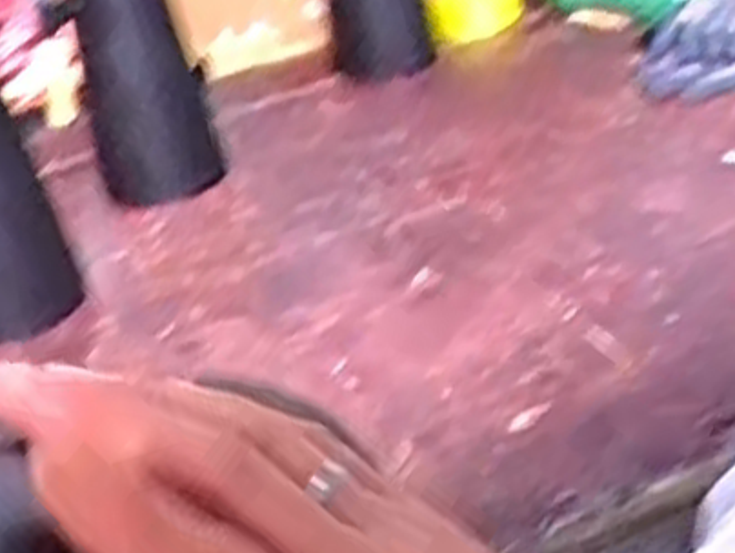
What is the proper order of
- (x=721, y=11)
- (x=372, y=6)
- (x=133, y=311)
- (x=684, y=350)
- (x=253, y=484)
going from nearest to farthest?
(x=253, y=484) < (x=684, y=350) < (x=133, y=311) < (x=721, y=11) < (x=372, y=6)

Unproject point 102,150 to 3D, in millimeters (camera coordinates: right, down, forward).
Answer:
(-270, -129, 1338)

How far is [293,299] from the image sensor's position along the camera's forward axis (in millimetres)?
1083

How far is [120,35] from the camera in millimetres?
1287

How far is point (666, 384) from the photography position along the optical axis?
91.7 centimetres

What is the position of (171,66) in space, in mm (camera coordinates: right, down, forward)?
(-196, -211, 1306)

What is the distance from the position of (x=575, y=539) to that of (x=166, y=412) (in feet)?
1.839

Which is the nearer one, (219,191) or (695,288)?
(695,288)

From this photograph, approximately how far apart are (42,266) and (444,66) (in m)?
0.623

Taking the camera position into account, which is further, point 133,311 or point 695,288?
point 133,311

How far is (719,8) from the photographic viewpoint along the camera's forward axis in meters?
1.305

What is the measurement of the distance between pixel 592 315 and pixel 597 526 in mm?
219

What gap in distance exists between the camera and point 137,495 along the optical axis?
0.823ft

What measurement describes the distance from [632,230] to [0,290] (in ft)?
1.748

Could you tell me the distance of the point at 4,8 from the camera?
1760 millimetres

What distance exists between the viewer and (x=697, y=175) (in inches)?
45.03

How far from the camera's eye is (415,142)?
1.308 m

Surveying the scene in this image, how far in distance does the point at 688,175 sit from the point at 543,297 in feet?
0.725

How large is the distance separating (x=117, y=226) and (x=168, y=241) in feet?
0.301

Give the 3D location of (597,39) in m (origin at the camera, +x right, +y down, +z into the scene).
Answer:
(0.260, -0.268, 1.460)

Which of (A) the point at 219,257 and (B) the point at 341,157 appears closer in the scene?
(A) the point at 219,257

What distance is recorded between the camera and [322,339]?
100.9 centimetres

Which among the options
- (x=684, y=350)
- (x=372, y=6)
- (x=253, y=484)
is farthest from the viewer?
(x=372, y=6)
